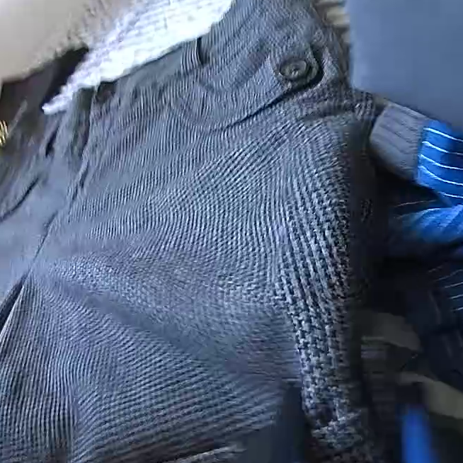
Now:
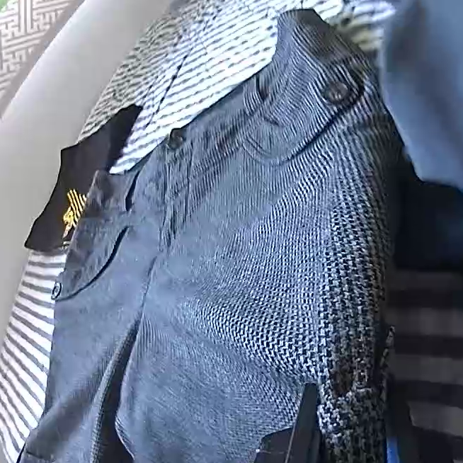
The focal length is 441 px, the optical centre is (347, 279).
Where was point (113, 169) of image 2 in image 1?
[45, 107]
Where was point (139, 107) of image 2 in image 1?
[88, 48]
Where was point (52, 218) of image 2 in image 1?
out of view
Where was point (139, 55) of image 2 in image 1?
out of view
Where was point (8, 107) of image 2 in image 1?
out of view
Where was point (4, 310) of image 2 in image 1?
out of view
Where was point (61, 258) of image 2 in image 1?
out of view
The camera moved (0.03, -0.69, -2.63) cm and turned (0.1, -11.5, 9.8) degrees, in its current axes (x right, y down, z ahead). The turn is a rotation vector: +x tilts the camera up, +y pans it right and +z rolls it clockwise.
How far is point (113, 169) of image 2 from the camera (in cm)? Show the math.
Match in image 1: (45, 107)
Lens distortion: too large to triangulate
Depth by eye ≈ 51.3 cm
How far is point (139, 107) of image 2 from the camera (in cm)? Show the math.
Match in image 1: (88, 48)
Lens distortion: too large to triangulate
Depth by eye ≈ 55.2 cm
